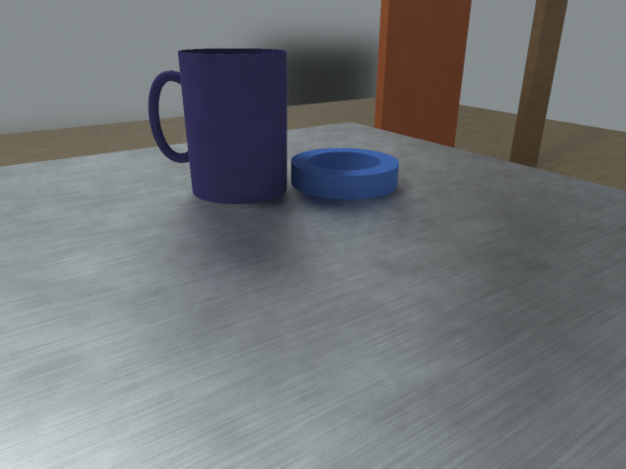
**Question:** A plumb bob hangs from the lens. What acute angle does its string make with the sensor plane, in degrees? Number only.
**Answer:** 23

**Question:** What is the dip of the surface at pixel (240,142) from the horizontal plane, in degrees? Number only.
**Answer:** 89

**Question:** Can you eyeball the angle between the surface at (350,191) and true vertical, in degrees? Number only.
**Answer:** 0

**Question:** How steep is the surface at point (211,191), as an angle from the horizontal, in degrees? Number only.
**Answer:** 89

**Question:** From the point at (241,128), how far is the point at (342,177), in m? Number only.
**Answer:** 0.11

